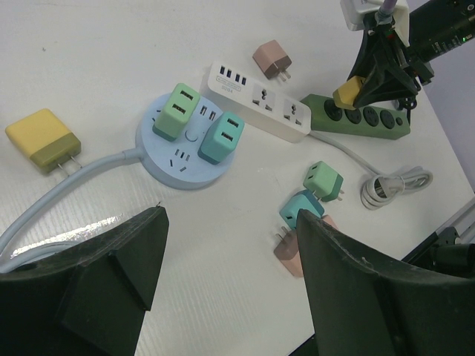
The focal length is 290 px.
[request] If the green power strip at (372,122) were moved slightly rightward in the frame, would it get farther from the round blue socket hub at (174,163) in the image?
[reply] yes
[request] To remove the yellow plug at (43,139) from the shot by discarding one half, left or right, which half goes?
[reply] left
[request] When passing the yellow plug at (43,139) over to the round blue socket hub at (174,163), does the object travel rightward in the photo?
[reply] yes
[request] Sweeping the gripper from the image's right edge toward its left edge, which object does it meet first, the green power strip at (372,122) or the white power strip at (264,107)?
[reply] the green power strip
[request] Suppose the green power strip at (372,122) and the yellow plug at (43,139) traded spots. Would the green power strip at (372,122) then be nearer the camera than the yellow plug at (43,139)?
[reply] yes
[request] If a depth cutoff kept only the closer of the green power strip at (372,122) and the round blue socket hub at (174,163), would the green power strip at (372,122) be cut out?
[reply] yes
